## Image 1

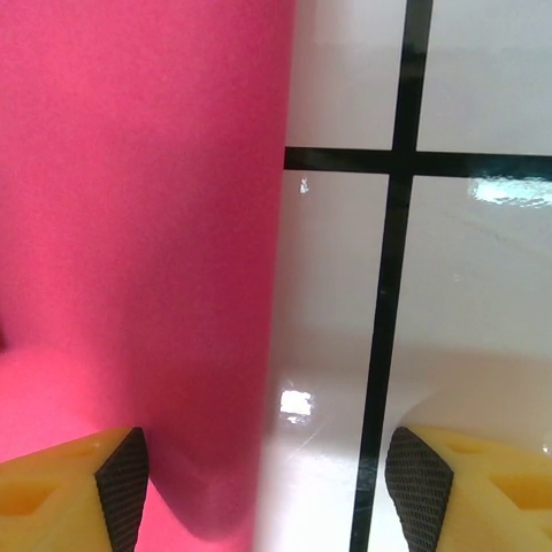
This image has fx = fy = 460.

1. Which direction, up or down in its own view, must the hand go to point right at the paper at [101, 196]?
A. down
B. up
B
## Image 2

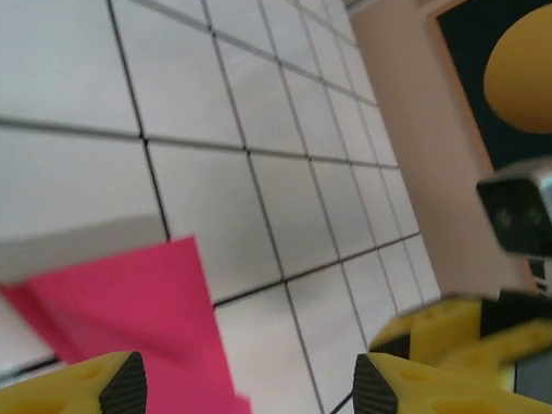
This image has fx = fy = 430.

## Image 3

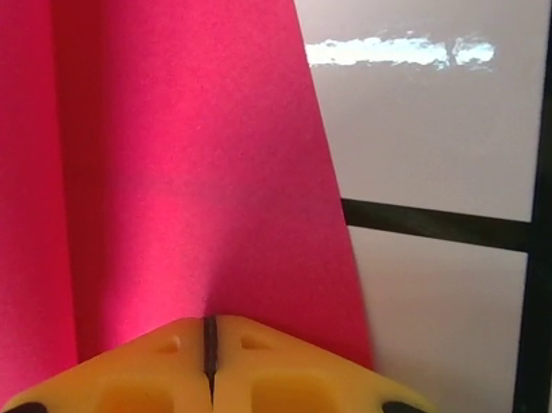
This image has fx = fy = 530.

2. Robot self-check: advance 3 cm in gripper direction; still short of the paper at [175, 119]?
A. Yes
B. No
B
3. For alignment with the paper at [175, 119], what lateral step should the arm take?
left by 0.6 cm
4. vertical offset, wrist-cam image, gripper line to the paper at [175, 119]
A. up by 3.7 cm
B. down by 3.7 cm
A
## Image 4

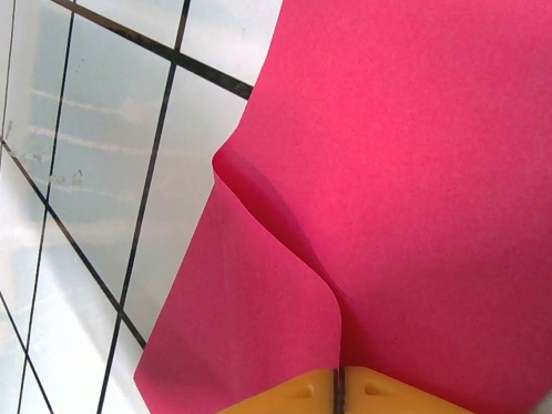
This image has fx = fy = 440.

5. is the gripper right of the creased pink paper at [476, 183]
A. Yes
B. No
B
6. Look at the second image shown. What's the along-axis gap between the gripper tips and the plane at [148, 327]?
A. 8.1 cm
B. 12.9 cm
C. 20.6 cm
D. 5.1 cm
A
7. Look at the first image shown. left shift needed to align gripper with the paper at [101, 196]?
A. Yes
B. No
A
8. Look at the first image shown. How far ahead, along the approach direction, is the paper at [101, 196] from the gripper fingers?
1.7 cm
